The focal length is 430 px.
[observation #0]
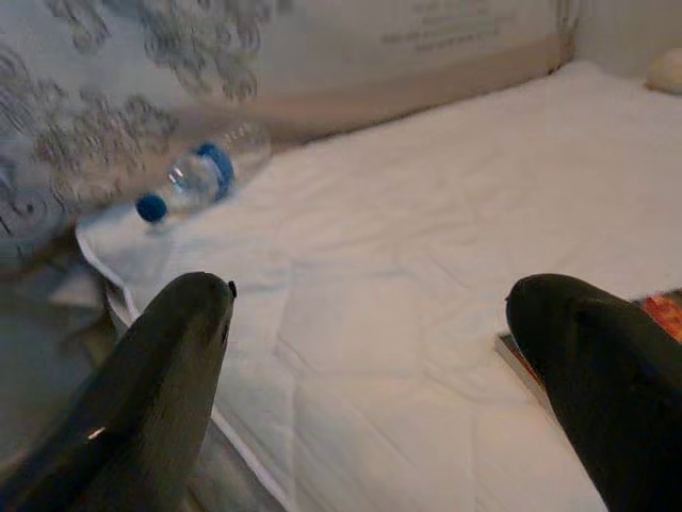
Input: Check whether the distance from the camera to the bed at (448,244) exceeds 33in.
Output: No.
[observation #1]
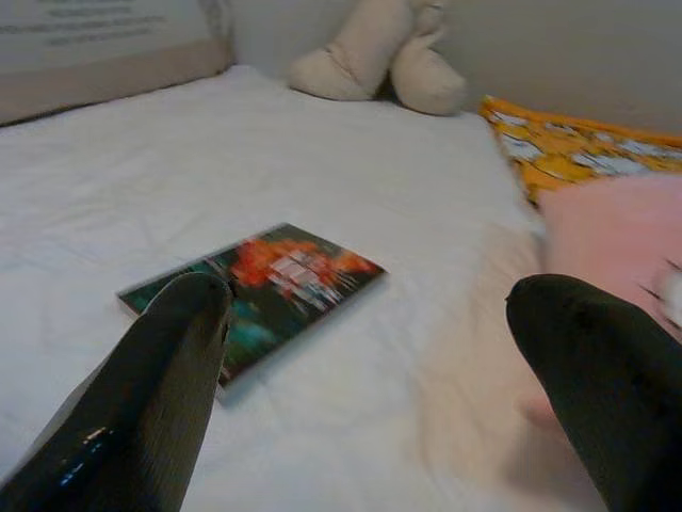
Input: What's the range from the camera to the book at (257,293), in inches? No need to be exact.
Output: 15in.
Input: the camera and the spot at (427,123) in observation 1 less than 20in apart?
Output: No.
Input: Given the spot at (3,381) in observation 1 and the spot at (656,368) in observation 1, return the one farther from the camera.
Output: The spot at (3,381) in observation 1.
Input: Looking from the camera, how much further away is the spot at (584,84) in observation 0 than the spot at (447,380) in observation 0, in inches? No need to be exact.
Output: 26in.
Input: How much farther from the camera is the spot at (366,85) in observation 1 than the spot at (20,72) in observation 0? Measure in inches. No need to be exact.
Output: 27in.
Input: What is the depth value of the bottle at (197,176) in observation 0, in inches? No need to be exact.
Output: 19in.
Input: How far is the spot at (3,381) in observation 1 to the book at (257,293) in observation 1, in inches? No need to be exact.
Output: 7in.
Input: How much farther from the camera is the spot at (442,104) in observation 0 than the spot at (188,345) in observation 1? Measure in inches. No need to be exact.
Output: 30in.
